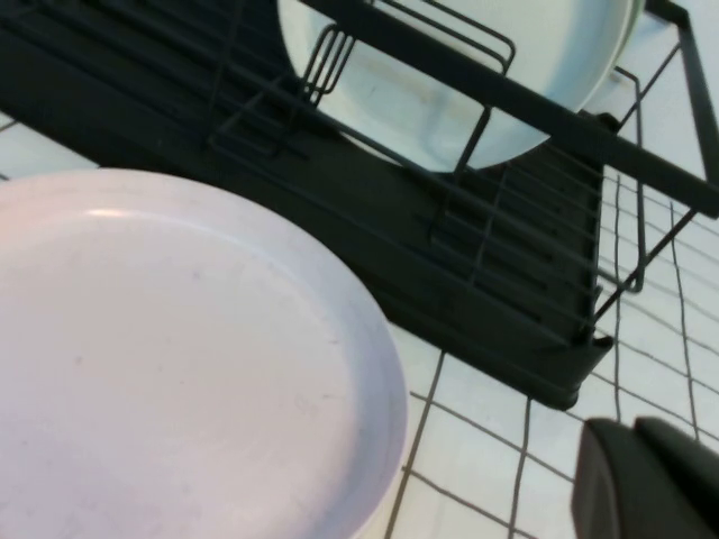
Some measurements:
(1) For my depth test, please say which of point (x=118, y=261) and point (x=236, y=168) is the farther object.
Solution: Point (x=236, y=168)
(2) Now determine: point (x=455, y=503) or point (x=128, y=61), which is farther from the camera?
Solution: Point (x=128, y=61)
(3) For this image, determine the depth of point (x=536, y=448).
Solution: 31.3 centimeters
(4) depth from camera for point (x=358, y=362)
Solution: 29.1 centimeters
